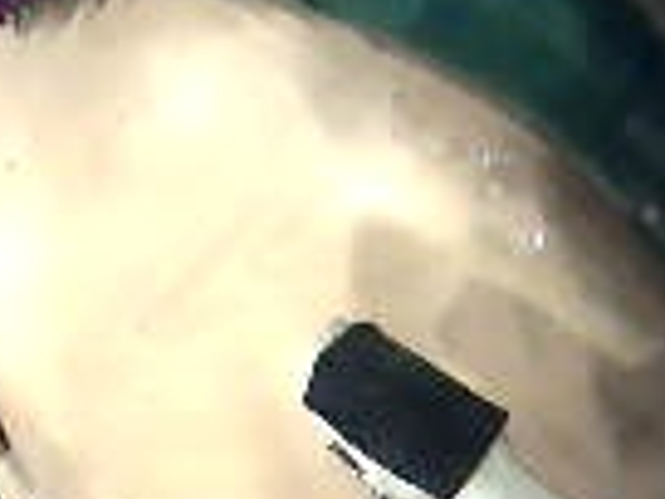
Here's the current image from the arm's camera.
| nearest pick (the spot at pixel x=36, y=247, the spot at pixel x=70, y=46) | the spot at pixel x=70, y=46 |
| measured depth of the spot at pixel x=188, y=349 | 149 mm |
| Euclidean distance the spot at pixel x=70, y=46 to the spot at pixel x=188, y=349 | 161 mm |
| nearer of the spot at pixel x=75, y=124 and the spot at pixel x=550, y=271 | the spot at pixel x=550, y=271 |
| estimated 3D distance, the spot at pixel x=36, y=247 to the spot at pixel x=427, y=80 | 222 mm |
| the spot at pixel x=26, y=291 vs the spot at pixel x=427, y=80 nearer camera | the spot at pixel x=427, y=80 |
